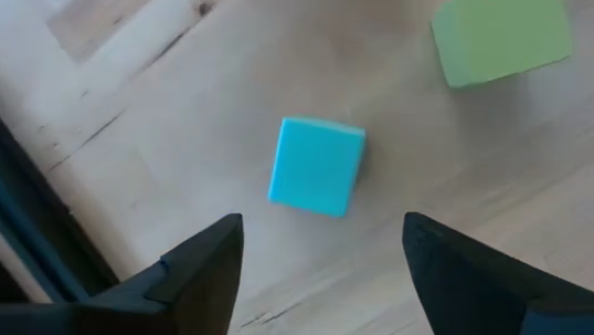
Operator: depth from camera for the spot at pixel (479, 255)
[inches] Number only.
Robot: 3.0
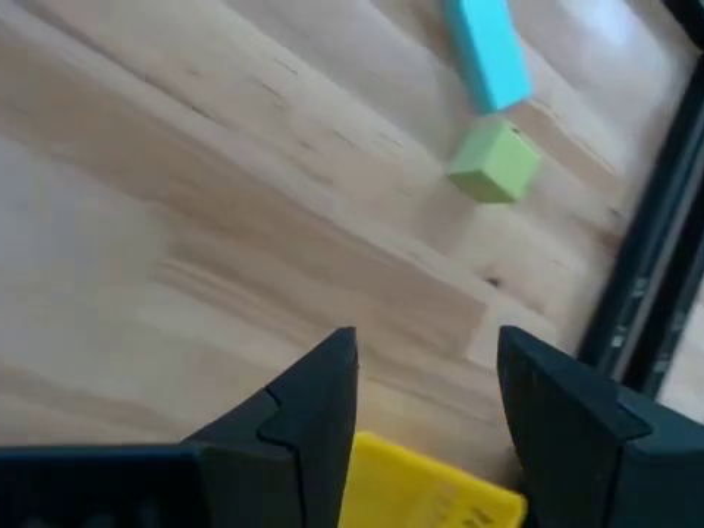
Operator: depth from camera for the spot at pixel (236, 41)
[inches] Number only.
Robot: 8.4
